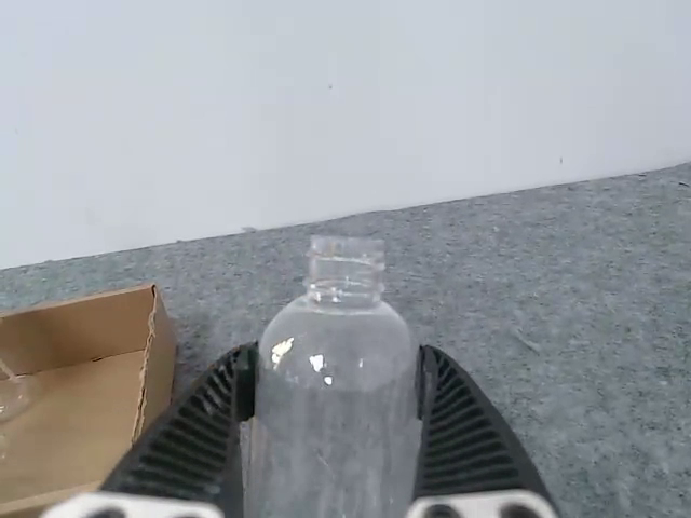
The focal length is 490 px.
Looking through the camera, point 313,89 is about 42.5 cm away.
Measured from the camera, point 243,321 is 35.4 cm away.
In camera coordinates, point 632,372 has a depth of 27.7 cm.
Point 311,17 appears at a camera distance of 40.0 cm.
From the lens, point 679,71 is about 44.4 cm away.
